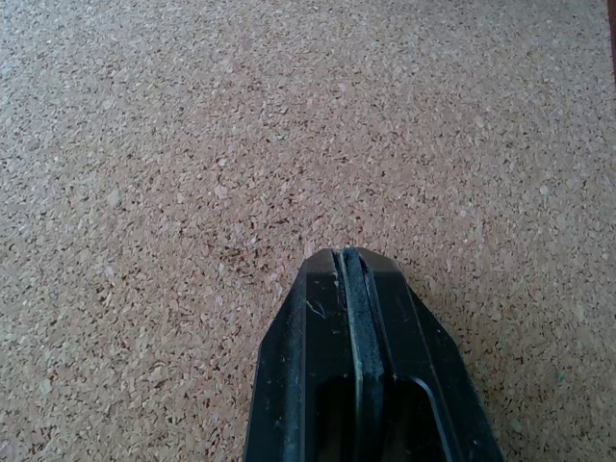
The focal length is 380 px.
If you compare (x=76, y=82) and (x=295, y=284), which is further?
(x=76, y=82)

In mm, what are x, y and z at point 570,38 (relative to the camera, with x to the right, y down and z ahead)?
(100, -74, 143)

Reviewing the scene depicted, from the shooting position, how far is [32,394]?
3.73 inches

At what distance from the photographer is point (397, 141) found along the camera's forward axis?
0.410ft

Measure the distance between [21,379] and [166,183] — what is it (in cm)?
6.5

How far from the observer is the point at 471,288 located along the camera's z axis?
10.5cm

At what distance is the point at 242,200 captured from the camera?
11.7cm

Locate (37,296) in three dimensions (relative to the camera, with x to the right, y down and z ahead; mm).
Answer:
(-76, 18, 105)

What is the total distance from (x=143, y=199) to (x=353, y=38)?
0.097 metres

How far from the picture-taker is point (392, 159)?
0.402ft

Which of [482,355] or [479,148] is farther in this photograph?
[479,148]

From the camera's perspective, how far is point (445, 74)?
137 millimetres

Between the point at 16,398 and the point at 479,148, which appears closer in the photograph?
the point at 16,398

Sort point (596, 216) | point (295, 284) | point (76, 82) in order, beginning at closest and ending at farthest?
point (295, 284) → point (596, 216) → point (76, 82)

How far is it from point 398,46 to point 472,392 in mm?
127

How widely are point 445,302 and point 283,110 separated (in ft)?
0.266

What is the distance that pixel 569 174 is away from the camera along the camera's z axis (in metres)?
0.120

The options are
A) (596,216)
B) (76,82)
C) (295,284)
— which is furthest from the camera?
(76,82)

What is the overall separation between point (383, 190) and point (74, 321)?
9.6 cm

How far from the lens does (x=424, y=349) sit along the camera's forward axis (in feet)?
0.204

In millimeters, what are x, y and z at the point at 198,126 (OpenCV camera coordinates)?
(-37, -36, 128)

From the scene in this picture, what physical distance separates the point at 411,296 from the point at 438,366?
0.015m

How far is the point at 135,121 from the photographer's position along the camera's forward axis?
129 millimetres
